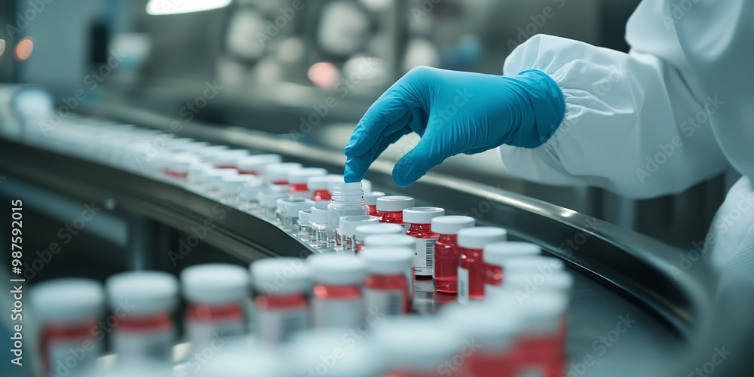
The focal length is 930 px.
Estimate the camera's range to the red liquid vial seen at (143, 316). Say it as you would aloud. forty-two centimetres
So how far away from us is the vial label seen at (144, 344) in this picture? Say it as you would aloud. forty centimetres
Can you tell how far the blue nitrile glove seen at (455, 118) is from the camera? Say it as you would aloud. sixty-seven centimetres
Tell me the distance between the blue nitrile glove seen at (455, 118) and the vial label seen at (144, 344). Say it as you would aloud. thirty-three centimetres
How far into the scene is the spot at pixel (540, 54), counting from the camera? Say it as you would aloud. seventy-seven centimetres
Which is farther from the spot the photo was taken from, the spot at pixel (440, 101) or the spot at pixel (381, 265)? the spot at pixel (440, 101)
